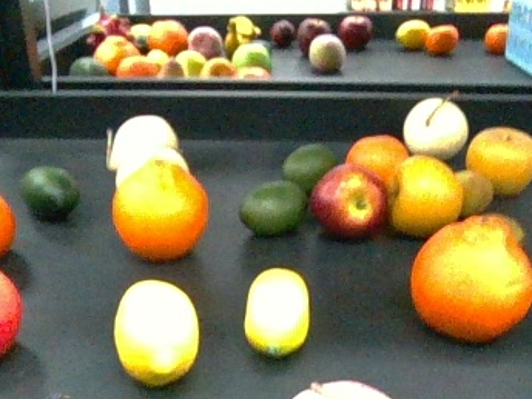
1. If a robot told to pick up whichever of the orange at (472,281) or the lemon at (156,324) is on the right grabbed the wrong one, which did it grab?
the lemon
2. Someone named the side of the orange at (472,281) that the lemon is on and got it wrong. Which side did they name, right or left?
right
